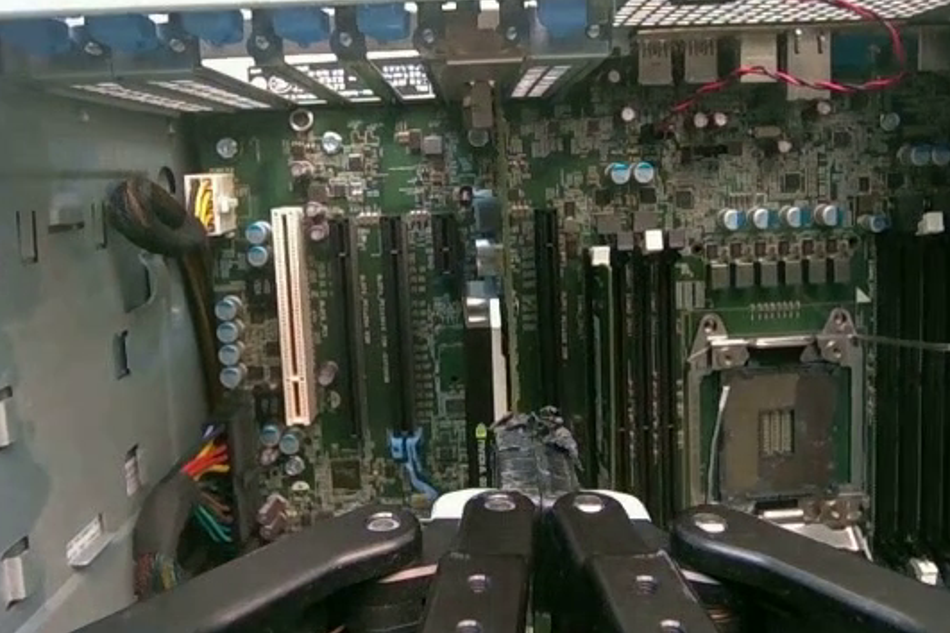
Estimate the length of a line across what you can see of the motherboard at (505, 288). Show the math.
Real span ≈ 28.4 cm
Edge pixels: (216, 291), (899, 285)
Span in the image = sqrt((899 - 216)^2 + (291 - 285)^2) = 683 px
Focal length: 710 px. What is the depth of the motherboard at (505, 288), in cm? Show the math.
Distance = focal length * real span / span in the image = 710 * 28.4 / 683 = 29.5 cm
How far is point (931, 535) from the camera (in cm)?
30.2
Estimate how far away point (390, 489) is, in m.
0.295
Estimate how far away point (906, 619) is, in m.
0.079
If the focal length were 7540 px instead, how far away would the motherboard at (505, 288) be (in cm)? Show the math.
Distance = focal length * real span / span in the image = 7540 * 28.4 / 683 = 313.5 cm
